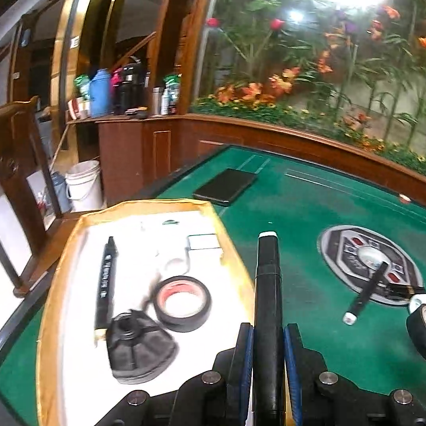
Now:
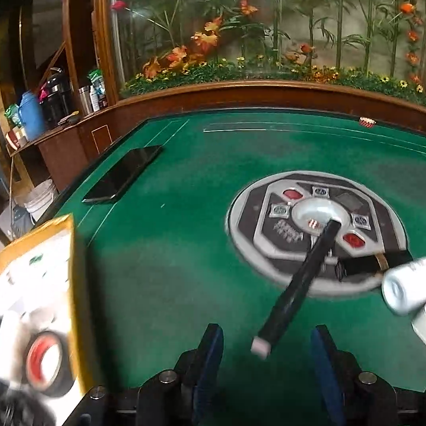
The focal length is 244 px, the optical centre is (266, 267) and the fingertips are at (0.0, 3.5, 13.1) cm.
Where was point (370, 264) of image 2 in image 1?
[404, 290]
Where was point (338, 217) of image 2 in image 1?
[386, 261]
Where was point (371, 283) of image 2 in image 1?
[402, 302]
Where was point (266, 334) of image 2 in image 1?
[352, 312]
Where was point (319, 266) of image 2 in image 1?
[376, 285]
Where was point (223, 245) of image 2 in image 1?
[318, 260]
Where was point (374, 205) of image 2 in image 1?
[405, 260]
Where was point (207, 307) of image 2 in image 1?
[313, 293]
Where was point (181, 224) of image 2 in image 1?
[287, 239]
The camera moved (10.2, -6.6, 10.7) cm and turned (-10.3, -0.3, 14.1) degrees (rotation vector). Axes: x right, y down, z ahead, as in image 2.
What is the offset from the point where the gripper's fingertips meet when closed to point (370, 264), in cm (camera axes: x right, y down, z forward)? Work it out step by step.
In image 1: (404, 290)
Lens distortion: significant, but it mostly cancels in the depth
Without the rotation = (404, 290) rotated by (10.3, 0.3, -14.1) degrees = (403, 211)
Parallax in y = 211 - 264 = -53 px
Pixels from centre = 211 - 267 = -56 px
Depth = (focal length · move down - pixels from centre · move ahead) / parallax = (244 · (-6.6) - (-56) · 10.7) / (-53) = (-1610.4 - (-599.2)) / (-53) = -1011.2 / (-53) = 19.1 cm
Right of the camera ≈ 8.7 cm
Down from the camera ≈ -0.2 cm
Offset = (right, down, depth) - fingertips = (8.7, -0.2, 19.1) - (0.0, 3.5, 13.1) = (8.7, -3.7, 6.0) cm
Is that point where the fingertips would close? no
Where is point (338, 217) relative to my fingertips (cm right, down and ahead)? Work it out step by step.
In image 1: (386, 261)
Lens distortion: too large to triangulate
Depth by eye ≈ 24.5 cm
Right of the camera ≈ 7.6 cm
Down from the camera ≈ -5.2 cm
Offset = (right, down, depth) - fingertips = (7.6, -5.2, 24.5) - (0.0, 3.5, 13.1) = (7.6, -8.7, 11.4) cm
Is that point where the fingertips would close? no
